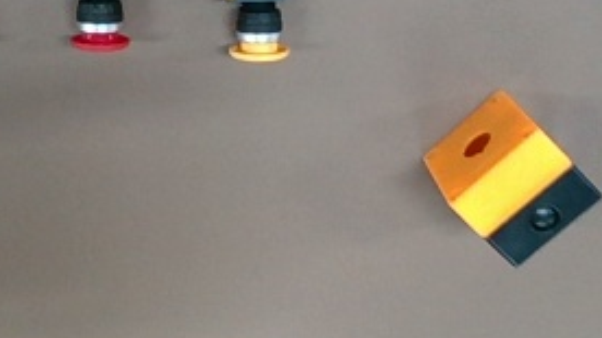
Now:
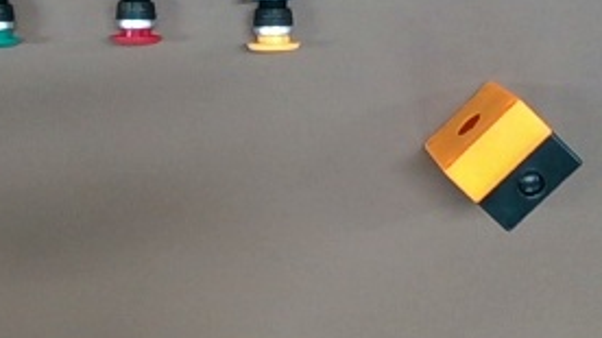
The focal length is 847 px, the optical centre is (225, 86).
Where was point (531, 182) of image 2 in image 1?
[544, 215]
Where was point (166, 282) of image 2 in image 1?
[135, 298]
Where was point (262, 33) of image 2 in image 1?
[247, 40]
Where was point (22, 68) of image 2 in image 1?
out of view
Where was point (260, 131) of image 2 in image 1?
[241, 142]
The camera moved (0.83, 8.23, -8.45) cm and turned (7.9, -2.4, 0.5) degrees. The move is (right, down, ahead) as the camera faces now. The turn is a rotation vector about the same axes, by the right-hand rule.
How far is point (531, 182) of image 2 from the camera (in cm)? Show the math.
In image 1: (544, 215)
Lens distortion: small
With the camera's turn undone = (544, 215) rotated by (-7.9, 2.4, -0.5) degrees = (598, 338)
Parallax in y = 338 - 182 = 156 px
Pixels from centre = 338 - 86 = 252 px
Depth = (focal length * move down - pixels from centre * move ahead) / parallax = (847 * 8.23 - 252 * (-8.45)) / 156 = (6970.81 - (-2129.4)) / 156 = 9100.21 / 156 = 58.3 cm
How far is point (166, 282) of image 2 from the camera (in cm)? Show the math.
In image 1: (135, 298)
Lens distortion: small
With the camera's turn undone = (135, 298) rotated by (-7.9, 2.4, -0.5) degrees = (170, 427)
Parallax in y = 427 - 282 = 145 px
Pixels from centre = 427 - 86 = 341 px
Depth = (focal length * move down - pixels from centre * move ahead) / parallax = (847 * 8.23 - 341 * (-8.45)) / 145 = (6970.81 - (-2881.45)) / 145 = 9852.26 / 145 = 67.9 cm
